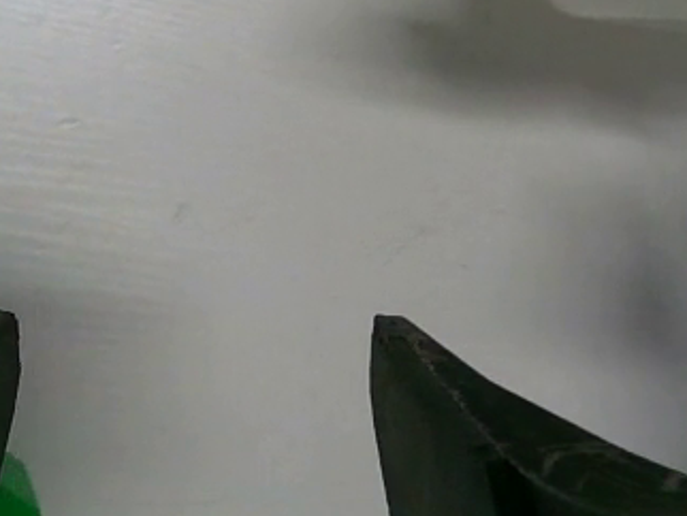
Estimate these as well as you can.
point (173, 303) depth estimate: 290mm
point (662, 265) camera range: 407mm
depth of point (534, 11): 336mm
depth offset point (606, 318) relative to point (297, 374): 75mm
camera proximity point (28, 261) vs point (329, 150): point (28, 261)
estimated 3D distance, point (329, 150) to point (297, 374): 86mm
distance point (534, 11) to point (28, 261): 214mm
